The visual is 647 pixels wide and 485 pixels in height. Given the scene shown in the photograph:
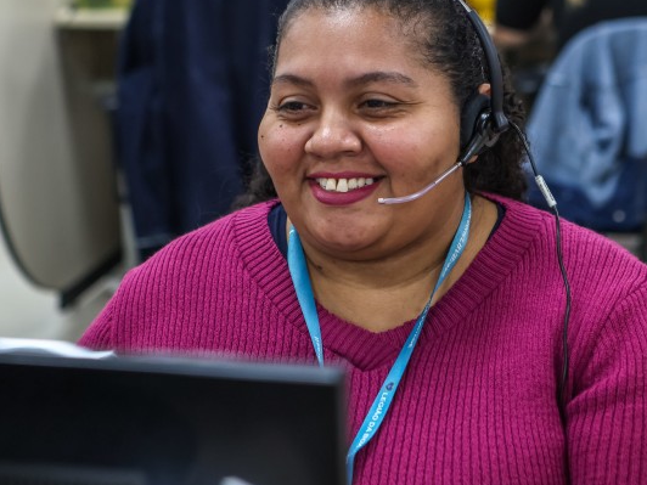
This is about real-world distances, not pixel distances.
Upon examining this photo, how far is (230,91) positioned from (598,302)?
5.66ft

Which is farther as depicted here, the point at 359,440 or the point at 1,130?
the point at 1,130

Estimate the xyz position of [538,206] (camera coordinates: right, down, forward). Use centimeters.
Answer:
(27, -5, 164)

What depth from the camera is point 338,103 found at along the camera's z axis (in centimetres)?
117

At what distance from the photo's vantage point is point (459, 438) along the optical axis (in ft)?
3.65

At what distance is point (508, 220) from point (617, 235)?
1.55 m

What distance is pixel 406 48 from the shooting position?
46.2 inches

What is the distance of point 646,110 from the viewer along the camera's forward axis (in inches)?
103

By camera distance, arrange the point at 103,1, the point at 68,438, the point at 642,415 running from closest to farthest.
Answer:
the point at 68,438, the point at 642,415, the point at 103,1

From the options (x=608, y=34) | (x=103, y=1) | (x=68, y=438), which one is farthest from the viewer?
(x=103, y=1)

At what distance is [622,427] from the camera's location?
1089 millimetres

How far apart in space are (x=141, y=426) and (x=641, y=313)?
65 cm

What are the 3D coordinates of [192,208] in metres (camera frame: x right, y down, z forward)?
(-0.29, -0.07, 2.82)

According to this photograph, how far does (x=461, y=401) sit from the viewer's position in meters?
1.13

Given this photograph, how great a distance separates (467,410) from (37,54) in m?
2.16

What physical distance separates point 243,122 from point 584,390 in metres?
1.77

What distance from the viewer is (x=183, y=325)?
1.23m

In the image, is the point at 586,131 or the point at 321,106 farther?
the point at 586,131

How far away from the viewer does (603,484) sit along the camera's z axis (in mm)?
1078

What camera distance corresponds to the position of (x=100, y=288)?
3487 millimetres

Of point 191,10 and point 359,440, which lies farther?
point 191,10

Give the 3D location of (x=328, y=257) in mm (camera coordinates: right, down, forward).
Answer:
(5, 14, 1254)

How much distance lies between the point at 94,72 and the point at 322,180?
227cm
